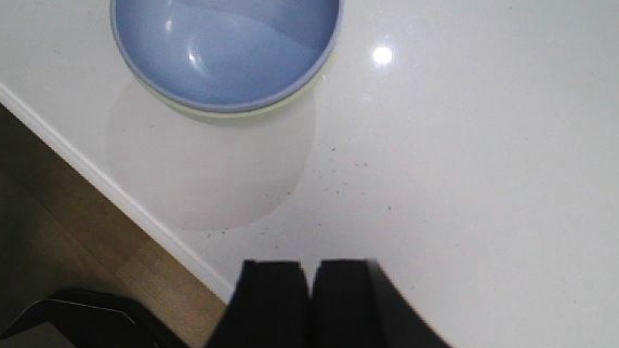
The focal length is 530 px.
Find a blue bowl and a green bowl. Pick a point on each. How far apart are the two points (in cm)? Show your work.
Blue bowl: pixel (226, 8), depth: about 36.8 cm
Green bowl: pixel (271, 101), depth: about 29.1 cm
Difference in the image plane: about 8.0 cm
Depth difference = 36.8 - 29.1 = 7.7 cm
Distance = sqrt(difference in the image plane^2 + depth difference^2) = sqrt(8.0^2 + 7.7^2) = 11.1 cm
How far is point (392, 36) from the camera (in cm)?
38.7
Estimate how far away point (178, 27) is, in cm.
35.5
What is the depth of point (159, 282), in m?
1.027
